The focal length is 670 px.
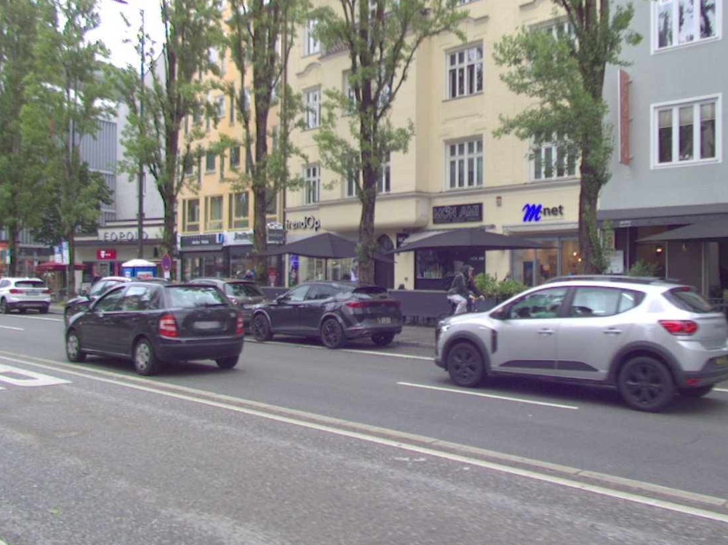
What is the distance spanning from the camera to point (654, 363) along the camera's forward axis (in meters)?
7.46

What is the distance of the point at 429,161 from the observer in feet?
91.3

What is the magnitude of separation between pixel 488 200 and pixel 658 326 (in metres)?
18.6

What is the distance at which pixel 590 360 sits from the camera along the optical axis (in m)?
7.98

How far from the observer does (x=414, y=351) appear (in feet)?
49.5

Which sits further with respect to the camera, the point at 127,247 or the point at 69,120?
the point at 127,247

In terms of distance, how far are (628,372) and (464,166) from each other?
19991 mm

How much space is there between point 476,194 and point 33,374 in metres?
19.2

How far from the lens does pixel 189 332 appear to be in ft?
31.1

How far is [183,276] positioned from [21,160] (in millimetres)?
12823

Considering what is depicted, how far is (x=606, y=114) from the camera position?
14.2m

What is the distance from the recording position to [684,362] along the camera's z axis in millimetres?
7532

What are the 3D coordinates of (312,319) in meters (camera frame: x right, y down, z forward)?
(-1.14, 1.04, 15.38)

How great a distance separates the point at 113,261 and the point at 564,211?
39.7 metres

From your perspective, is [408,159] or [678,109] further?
[408,159]

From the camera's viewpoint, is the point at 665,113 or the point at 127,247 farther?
the point at 127,247

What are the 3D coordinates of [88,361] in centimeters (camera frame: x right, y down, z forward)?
(-464, 146, 1162)

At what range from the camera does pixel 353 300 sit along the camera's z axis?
1473cm

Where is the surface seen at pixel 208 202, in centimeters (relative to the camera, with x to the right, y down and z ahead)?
(-909, -404, 3987)

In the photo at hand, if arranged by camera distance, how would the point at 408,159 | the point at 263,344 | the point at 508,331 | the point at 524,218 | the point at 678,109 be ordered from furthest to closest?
the point at 408,159 > the point at 524,218 > the point at 678,109 > the point at 263,344 > the point at 508,331

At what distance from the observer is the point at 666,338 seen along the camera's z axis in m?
7.34

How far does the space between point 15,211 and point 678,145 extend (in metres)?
39.3

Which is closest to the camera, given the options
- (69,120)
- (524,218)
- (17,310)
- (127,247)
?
(524,218)
